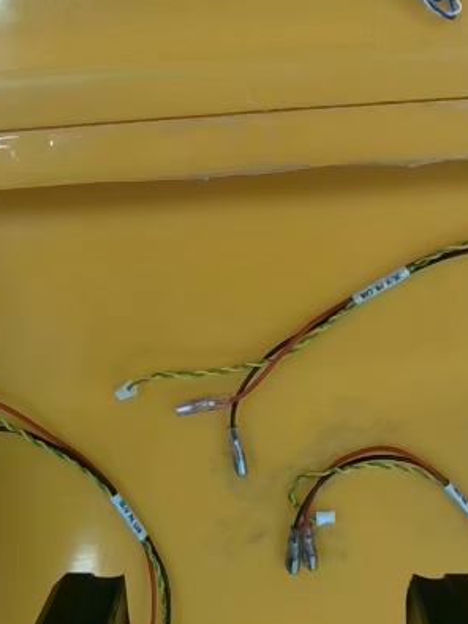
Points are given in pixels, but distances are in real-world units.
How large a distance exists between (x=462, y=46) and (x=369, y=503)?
18.8 centimetres

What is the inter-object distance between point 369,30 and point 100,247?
12.7 cm

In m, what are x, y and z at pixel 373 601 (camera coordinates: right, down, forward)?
(0.063, 0.131, 0.282)

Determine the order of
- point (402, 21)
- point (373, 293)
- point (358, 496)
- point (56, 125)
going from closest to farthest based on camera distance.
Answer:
point (56, 125) → point (402, 21) → point (373, 293) → point (358, 496)

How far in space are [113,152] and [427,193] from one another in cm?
12.2

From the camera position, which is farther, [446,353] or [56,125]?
[446,353]

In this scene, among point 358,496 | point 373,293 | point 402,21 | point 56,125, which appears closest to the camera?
point 56,125

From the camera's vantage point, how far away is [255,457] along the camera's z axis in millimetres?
264

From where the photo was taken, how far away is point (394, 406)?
0.26m

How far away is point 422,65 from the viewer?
15.9cm

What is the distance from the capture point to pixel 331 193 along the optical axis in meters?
0.23

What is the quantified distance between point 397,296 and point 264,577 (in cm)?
14.0

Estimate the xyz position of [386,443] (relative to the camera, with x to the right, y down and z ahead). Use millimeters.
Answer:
(64, 55, 260)

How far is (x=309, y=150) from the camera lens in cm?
16.7

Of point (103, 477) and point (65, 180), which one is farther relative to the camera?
point (103, 477)

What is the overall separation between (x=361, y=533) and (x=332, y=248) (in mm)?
127

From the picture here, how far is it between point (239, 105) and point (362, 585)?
21.9cm

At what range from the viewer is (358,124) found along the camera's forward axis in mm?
164

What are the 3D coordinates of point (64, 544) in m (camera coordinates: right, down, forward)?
(-0.074, 0.102, 0.281)

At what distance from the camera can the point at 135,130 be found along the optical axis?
16.8 cm

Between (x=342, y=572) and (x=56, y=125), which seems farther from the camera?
(x=342, y=572)

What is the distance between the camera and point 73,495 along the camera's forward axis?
273mm

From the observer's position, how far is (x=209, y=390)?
256 millimetres
